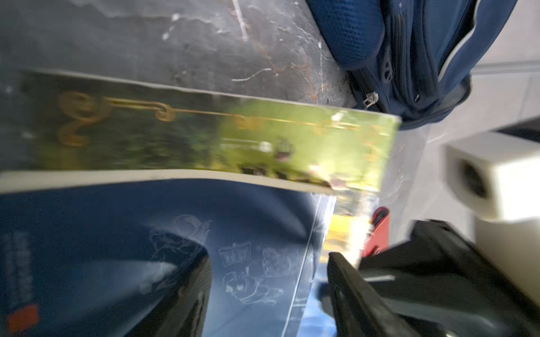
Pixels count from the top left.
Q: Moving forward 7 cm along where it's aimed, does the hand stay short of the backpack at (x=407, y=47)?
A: Yes.
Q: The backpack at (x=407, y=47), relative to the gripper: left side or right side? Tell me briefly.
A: Right.
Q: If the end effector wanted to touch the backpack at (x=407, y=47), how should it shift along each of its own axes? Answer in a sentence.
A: Move 12.4 cm to the right, 9.9 cm up and 13.1 cm forward.
